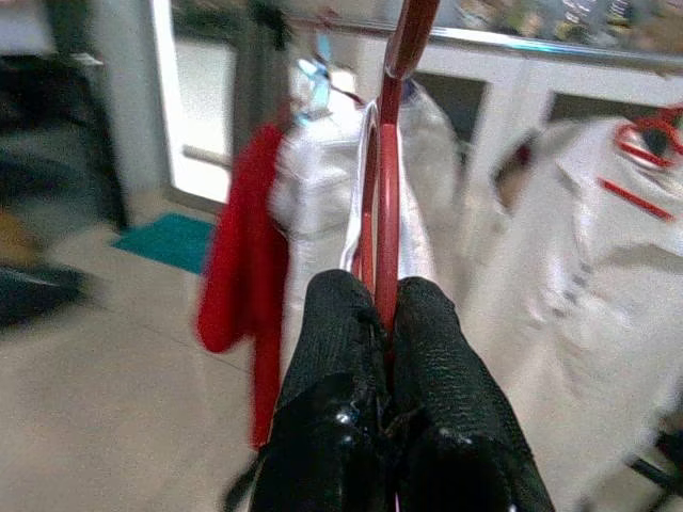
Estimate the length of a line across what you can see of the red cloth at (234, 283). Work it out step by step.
Actual size ≈ 9.4 cm
Opposite edges: (205, 282), (283, 287)
Size in pixels = √((283 - 205)² + (287 - 282)²) = 78 px
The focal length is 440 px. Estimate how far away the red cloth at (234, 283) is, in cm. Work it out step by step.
Distance from the camera = focal length × actual size / size in pixels = 440 × 9.4 / 78 = 53.0 cm
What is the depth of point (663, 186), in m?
0.45
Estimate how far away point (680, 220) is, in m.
0.43
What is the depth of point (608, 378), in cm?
51.6
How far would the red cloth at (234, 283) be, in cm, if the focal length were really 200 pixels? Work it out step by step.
Distance from the camera = focal length × actual size / size in pixels = 200 × 9.4 / 78 = 24.1 cm
